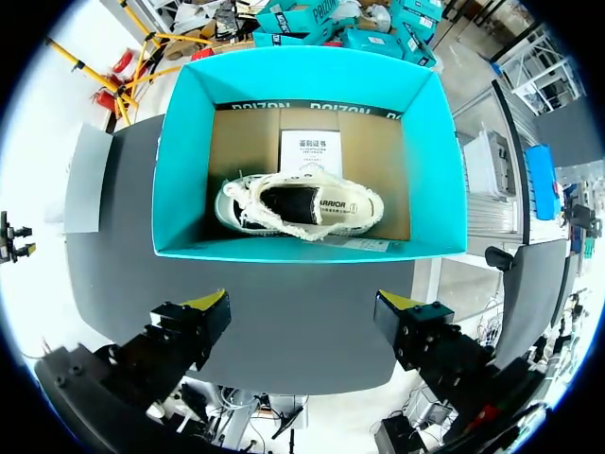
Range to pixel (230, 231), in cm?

34.2 centimeters.

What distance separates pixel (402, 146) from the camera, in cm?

34.3 centimeters.

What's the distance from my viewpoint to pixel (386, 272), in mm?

352 millimeters.

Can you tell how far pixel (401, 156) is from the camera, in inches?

13.5 inches.

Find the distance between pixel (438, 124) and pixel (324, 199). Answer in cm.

22.5 centimeters.

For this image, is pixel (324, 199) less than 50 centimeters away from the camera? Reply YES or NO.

YES.

